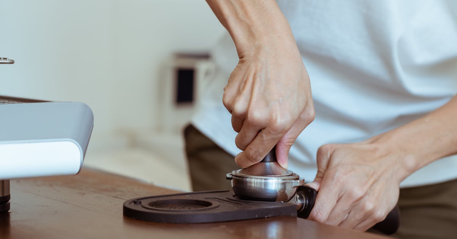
Estimate the actual length of the black rubber tamping mat at x=203, y=207. Report lengths in centimeters. 17.5 centimeters
The black rubber tamping mat at x=203, y=207 is how far from the camera? Report lengths in centimeters. 77.4 centimeters
